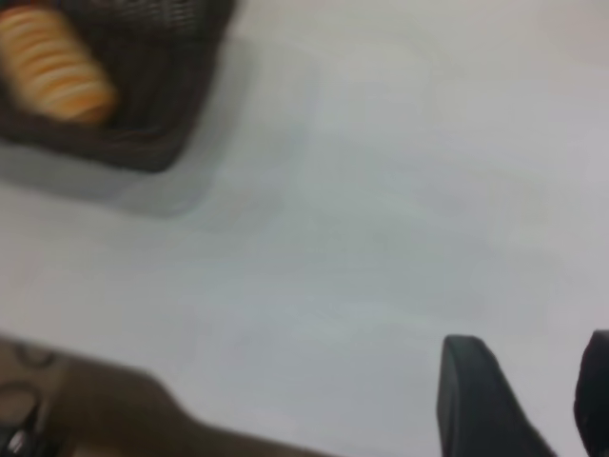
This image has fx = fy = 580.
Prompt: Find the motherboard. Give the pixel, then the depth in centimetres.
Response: I can't spot any motherboard.

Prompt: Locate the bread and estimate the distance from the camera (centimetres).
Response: 55,65, 44.4 cm

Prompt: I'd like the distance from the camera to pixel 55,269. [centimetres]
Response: about 44.6 cm

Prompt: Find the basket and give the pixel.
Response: 143,105

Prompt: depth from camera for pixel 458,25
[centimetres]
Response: about 55.9 cm

